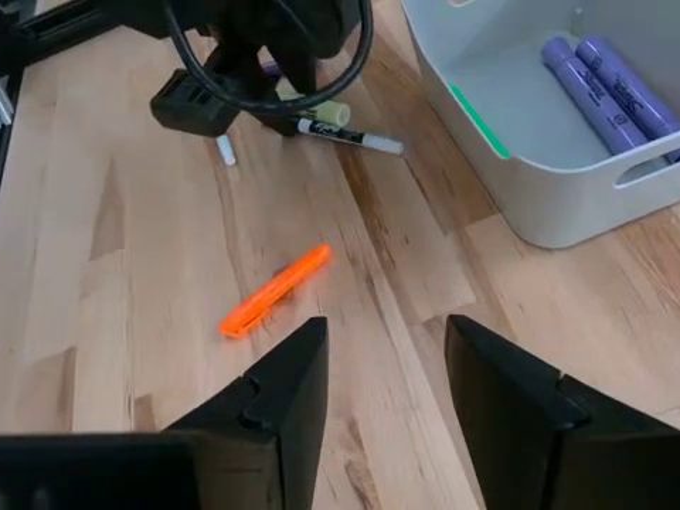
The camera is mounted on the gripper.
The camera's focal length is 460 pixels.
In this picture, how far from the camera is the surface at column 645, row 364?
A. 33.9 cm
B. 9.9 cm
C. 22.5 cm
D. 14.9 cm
C.
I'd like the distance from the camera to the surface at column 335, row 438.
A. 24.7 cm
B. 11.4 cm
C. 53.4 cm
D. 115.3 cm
A.
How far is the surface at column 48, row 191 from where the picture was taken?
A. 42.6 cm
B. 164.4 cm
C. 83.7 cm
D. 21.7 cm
A.
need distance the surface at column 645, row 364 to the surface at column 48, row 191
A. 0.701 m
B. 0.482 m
B.
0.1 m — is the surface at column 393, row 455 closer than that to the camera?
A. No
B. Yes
A.
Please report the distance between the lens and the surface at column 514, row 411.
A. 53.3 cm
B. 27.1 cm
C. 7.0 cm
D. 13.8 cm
C.
